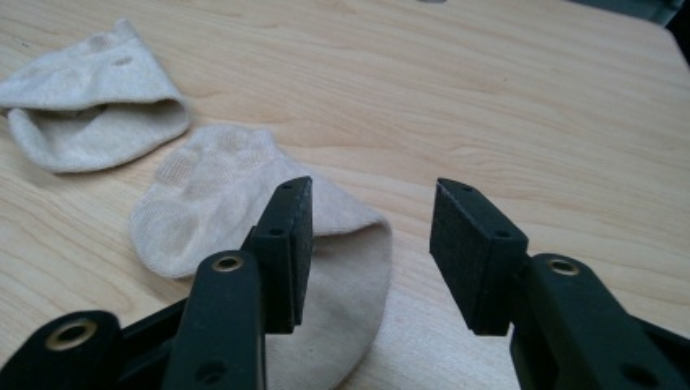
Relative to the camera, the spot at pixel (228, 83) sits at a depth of 22.6 cm.
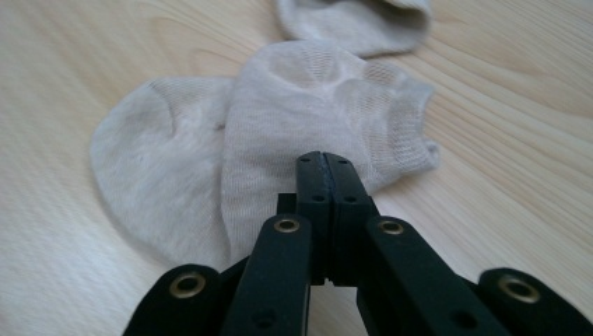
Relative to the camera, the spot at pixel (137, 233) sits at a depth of 9.4 cm.
